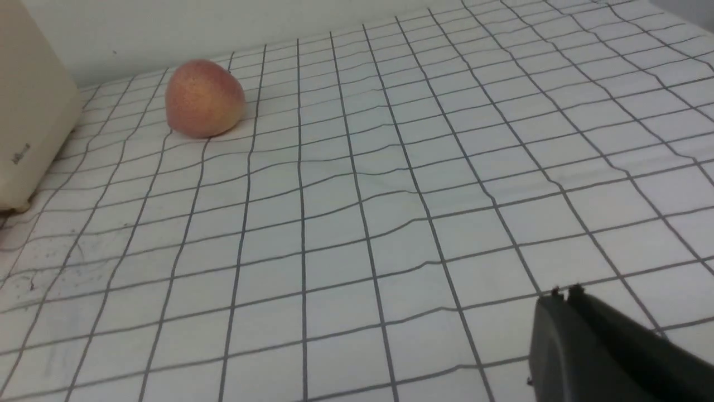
The peach near column 204, row 99: more than 700 mm from the lens or not? Reply YES or NO.
Answer:
NO
depth from camera for point column 614, row 115
Report lengths in mm. Roughly is fine.
Answer:
approx. 425 mm
Estimate depth: point column 25, row 142. Report lengths in mm. Roughly is fine.
Answer:
approx. 476 mm
Work out how far point column 386, row 367 is from the camera's viewpoint. Report lengths in mm. Roughly is fine.
Answer:
approx. 279 mm
